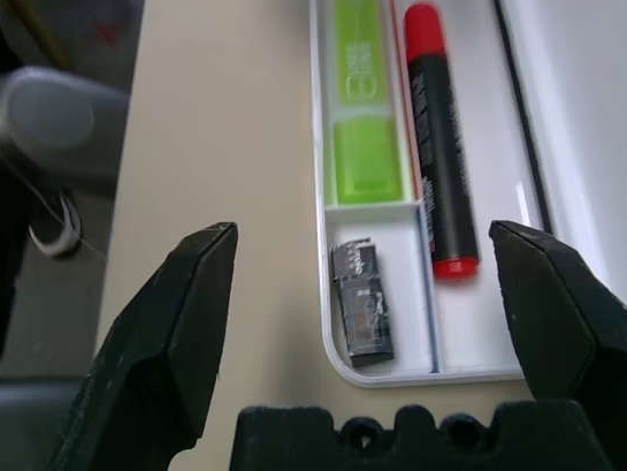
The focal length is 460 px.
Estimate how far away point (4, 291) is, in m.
0.32
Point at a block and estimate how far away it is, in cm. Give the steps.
Location: (362, 305)
Edge pixels: (349, 242), (373, 356)
Apparent size = sqrt((373 - 349)^2 + (356 - 242)^2) = 116 px
True size: about 4.0 cm
Depth = focal length * true size / apparent size = 460 * 4.0 / 116 = 15.9 cm
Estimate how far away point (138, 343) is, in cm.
7.7
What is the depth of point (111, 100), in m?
0.38
